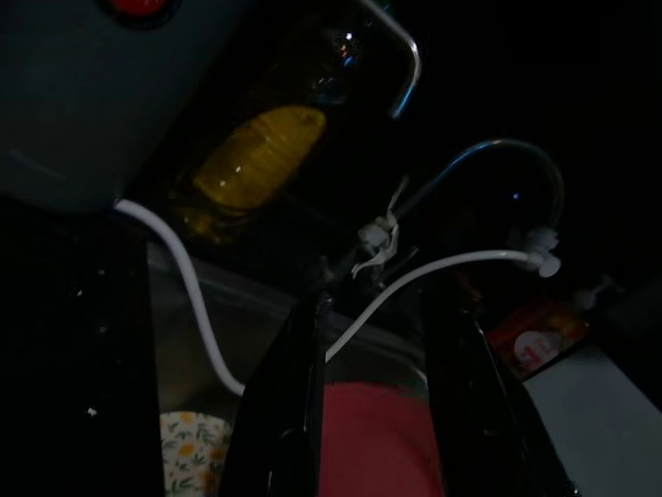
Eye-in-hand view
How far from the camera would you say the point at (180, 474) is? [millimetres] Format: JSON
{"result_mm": 445}
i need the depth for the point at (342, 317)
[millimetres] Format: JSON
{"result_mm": 544}
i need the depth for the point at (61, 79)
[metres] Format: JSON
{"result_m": 0.229}
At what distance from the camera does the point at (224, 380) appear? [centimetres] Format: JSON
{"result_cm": 41.4}
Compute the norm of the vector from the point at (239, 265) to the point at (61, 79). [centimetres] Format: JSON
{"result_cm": 23.7}
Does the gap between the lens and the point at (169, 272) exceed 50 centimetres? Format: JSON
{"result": false}
